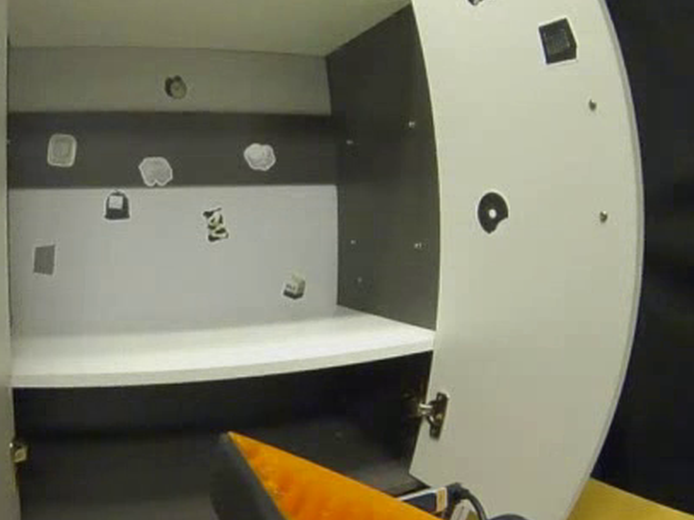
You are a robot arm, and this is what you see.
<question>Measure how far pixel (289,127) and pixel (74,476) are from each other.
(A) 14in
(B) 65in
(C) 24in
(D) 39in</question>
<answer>C</answer>
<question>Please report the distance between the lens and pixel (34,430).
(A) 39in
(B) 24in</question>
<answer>B</answer>
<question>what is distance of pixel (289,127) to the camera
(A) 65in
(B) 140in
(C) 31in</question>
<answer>C</answer>
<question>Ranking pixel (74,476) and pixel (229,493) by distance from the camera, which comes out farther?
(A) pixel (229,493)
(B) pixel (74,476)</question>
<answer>B</answer>
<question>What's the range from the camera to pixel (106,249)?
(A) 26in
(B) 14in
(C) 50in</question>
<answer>A</answer>
